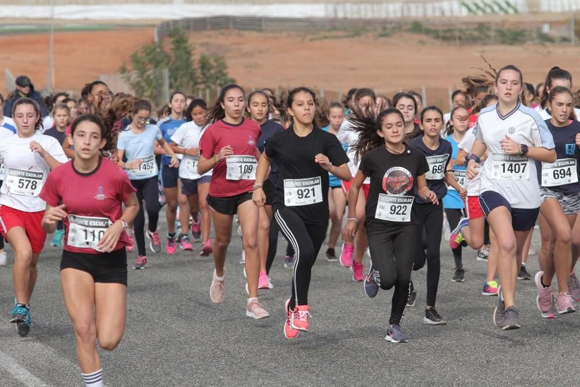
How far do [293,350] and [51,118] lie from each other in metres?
12.7

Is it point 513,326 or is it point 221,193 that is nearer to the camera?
point 513,326

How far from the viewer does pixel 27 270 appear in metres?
12.4

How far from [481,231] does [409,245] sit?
3.34m

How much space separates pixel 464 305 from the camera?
45.3 feet

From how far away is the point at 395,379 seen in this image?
988 cm

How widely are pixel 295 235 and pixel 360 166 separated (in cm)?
77

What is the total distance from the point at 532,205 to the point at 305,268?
1.85m

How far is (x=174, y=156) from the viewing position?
19.7 m

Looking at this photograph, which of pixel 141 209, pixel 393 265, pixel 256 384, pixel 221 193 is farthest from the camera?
pixel 141 209

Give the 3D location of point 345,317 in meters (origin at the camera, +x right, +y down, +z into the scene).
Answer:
(0.46, 1.04, 13.08)

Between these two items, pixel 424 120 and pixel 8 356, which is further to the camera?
pixel 424 120

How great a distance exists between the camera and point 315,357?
10913 millimetres

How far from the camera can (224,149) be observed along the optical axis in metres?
13.3

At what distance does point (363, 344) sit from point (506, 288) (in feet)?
3.77

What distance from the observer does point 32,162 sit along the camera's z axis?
12949mm

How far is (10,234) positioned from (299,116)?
261cm

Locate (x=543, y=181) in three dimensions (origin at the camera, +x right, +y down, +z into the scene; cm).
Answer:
(205, -9, 1262)

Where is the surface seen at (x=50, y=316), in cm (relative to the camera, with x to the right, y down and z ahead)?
(-204, 105, 1338)

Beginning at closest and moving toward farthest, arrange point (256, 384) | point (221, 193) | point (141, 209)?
point (256, 384) < point (221, 193) < point (141, 209)

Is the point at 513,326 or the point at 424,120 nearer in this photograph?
the point at 513,326

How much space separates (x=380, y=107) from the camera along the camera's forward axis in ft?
52.6

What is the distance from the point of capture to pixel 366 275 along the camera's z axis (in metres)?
16.7
